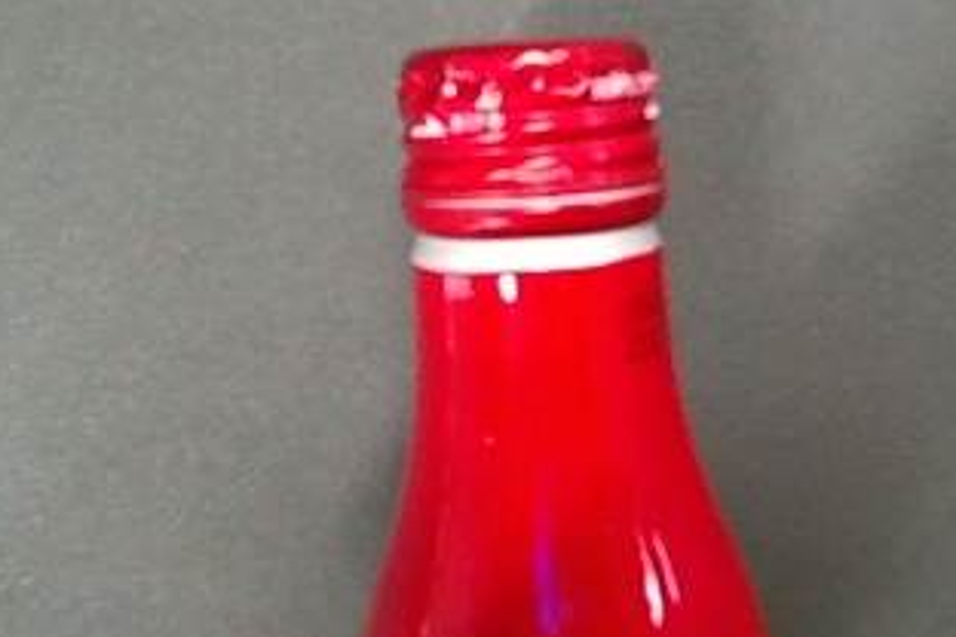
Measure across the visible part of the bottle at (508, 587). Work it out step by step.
Actual size ≈ 3.9 cm
Edges: (374, 593), (745, 577)
Size in pixels = √((745 - 374)² + (593 - 577)²) = 371 px
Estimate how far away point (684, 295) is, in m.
0.154
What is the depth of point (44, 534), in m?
0.153
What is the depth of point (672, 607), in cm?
11.6
